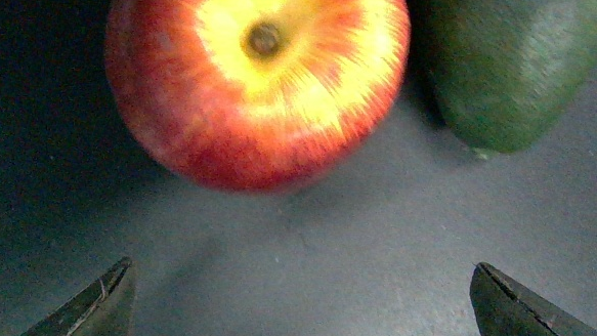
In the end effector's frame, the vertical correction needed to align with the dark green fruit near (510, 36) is 4.8cm up.
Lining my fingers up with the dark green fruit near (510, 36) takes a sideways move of 6.1cm to the right.
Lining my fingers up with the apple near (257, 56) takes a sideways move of 1.1cm to the left.
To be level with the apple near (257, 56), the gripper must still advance 1.6cm.
